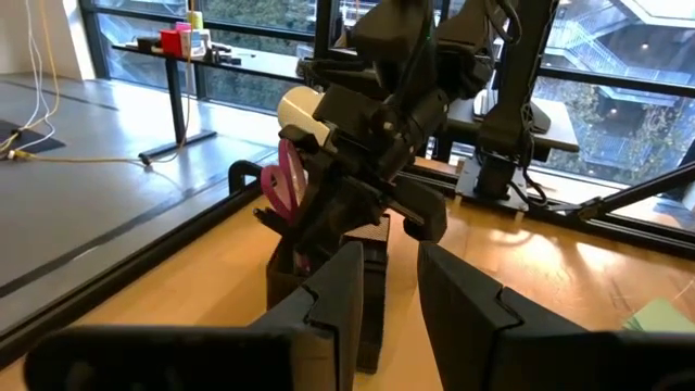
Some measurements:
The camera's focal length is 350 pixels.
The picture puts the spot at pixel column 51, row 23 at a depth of 12.1 feet.
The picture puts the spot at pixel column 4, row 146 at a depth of 8.2 feet.
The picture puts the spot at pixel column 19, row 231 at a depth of 5.7 feet.
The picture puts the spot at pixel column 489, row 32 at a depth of 1.2 feet.
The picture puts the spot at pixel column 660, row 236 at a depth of 1.9 feet.
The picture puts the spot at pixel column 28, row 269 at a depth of 5.0 feet.
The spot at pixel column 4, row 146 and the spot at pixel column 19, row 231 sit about 4.1 feet from each other.
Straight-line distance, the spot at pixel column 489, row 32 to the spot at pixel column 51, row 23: 16.4 feet.
